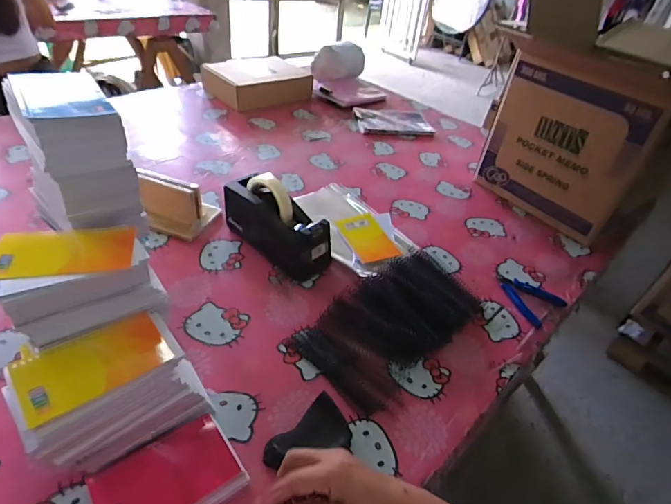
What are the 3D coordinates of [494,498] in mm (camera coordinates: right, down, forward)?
(568, 877, 1446)

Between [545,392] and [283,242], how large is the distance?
1.385 m

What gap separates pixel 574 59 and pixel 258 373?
42.58 inches

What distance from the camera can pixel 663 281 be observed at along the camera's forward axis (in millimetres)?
1643

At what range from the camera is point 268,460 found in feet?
1.448

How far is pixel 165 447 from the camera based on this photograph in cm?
44.3

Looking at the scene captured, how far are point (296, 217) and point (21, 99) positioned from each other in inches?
15.06

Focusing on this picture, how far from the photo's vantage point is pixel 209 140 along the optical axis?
1.038 m

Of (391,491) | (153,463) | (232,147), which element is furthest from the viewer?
(232,147)

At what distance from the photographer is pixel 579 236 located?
2.767 feet

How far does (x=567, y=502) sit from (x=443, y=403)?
114.1cm

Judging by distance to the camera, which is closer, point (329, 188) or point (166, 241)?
point (166, 241)

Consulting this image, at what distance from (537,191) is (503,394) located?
36.37 inches

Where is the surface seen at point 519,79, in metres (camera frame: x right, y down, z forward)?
(0.376, -0.351, 0.871)

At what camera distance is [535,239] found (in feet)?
2.805

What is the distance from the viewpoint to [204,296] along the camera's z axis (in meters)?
0.637

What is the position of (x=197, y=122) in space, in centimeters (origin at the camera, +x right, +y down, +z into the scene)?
(-36.6, -34.2, 111.5)

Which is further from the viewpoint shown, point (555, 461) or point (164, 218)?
point (555, 461)

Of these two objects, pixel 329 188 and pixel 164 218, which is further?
pixel 329 188

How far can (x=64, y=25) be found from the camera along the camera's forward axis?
169.2 centimetres

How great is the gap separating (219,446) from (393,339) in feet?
0.916

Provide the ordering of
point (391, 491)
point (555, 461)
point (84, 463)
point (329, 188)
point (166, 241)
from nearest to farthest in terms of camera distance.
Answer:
point (391, 491), point (84, 463), point (166, 241), point (329, 188), point (555, 461)

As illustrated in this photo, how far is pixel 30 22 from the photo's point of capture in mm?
1489
